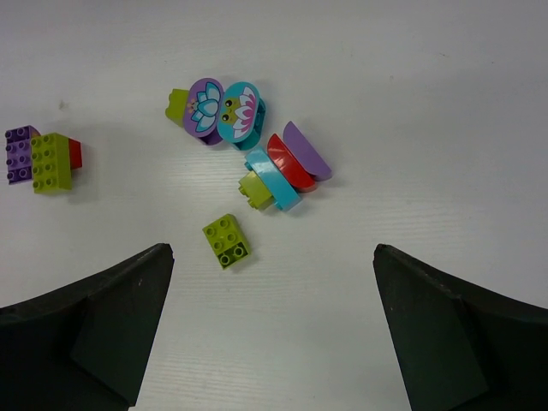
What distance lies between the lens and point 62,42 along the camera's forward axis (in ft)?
1.386

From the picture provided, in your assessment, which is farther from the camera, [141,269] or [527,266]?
[527,266]

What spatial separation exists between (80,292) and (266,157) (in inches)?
9.65

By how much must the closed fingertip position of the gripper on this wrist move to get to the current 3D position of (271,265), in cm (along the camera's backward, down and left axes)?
(-19.1, 4.0, -0.1)

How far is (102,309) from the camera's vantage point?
9.2 cm

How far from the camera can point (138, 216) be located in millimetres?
375

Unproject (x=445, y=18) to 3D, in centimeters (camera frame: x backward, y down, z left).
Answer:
(-33.5, -18.7, -17.6)

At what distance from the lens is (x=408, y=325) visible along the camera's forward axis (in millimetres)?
111

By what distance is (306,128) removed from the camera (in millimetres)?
350

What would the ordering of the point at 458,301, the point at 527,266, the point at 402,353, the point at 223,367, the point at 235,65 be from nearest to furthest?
the point at 458,301, the point at 402,353, the point at 527,266, the point at 223,367, the point at 235,65

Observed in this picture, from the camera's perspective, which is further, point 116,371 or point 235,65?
point 235,65

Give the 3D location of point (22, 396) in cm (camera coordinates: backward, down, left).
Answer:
(-6.6, 3.8, 4.9)

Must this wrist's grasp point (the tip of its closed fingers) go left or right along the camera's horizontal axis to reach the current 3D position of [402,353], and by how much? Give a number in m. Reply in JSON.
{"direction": "right", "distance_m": 0.046}

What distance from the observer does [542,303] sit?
11.46 inches

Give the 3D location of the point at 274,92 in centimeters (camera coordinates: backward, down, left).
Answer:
(-36.1, -12.0, -0.4)

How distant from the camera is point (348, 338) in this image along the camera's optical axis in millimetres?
318

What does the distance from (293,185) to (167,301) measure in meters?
0.183

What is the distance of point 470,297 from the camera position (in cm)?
8.4

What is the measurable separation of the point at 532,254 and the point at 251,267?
0.258 metres

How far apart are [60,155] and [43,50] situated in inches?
6.57

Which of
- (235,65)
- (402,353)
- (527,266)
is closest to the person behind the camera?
(402,353)

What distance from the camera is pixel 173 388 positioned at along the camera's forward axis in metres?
0.345

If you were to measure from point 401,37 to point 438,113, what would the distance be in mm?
89

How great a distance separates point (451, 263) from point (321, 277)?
4.73 inches

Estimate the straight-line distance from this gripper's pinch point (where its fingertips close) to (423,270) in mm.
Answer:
64

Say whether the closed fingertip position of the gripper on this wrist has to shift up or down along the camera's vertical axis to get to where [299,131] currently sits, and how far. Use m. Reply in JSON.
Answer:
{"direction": "up", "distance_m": 0.089}

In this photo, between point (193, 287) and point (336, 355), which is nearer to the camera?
point (336, 355)
